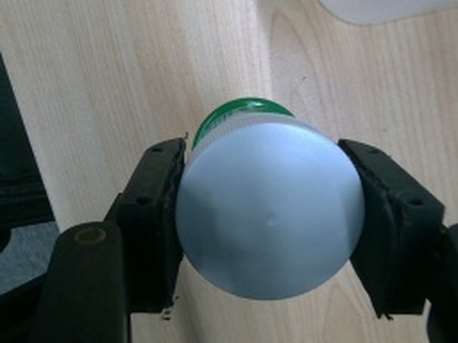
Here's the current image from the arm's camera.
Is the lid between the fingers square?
No, it's round.
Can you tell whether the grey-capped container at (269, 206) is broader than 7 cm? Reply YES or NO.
NO
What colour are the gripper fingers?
The gripper fingers are black.
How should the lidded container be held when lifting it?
Grip it evenly from both sides and keep it upright as you lift.
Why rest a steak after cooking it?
So it keeps its juices.
